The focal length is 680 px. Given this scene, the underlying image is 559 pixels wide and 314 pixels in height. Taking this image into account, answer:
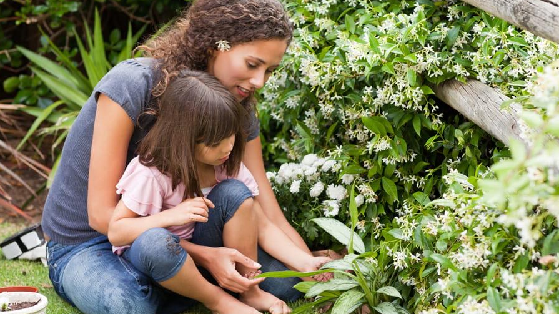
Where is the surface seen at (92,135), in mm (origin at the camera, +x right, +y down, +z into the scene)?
(-621, -70, 2273)

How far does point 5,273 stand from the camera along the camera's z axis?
108 inches

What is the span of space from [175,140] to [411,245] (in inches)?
30.7

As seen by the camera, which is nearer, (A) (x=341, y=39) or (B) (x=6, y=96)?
(A) (x=341, y=39)

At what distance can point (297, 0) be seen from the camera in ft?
8.96

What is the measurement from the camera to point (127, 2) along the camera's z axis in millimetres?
4592

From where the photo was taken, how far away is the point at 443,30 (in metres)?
2.20

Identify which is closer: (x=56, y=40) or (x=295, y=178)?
(x=295, y=178)

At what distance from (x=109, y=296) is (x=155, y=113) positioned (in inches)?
23.3

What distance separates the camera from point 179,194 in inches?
88.0

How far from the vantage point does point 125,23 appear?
4.87 meters

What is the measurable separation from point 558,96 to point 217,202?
128 cm

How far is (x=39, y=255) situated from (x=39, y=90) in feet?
5.85

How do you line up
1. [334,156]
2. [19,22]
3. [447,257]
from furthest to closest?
[19,22] → [334,156] → [447,257]

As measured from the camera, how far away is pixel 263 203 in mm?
2510

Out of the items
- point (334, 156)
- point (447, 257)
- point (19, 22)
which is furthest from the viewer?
point (19, 22)

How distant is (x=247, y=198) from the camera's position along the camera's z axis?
7.51ft

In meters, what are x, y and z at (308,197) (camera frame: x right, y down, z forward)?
(0.12, 0.16, 2.69)

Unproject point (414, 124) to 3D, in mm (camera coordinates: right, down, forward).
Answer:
(447, -108, 2259)

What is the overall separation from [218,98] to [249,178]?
1.54ft

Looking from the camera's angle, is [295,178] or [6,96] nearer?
[295,178]

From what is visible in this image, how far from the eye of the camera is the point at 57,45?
474 centimetres

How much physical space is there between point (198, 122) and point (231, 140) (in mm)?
130
